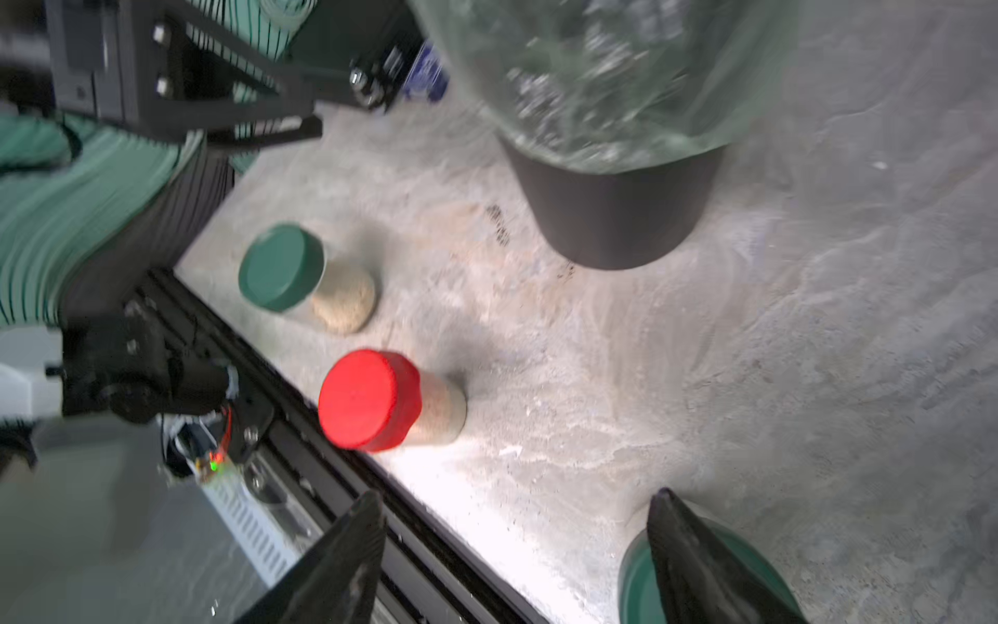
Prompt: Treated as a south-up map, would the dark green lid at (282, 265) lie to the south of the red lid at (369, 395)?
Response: yes

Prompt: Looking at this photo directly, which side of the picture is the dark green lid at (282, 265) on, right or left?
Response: left

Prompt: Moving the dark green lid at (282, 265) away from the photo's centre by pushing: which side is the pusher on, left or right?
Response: right

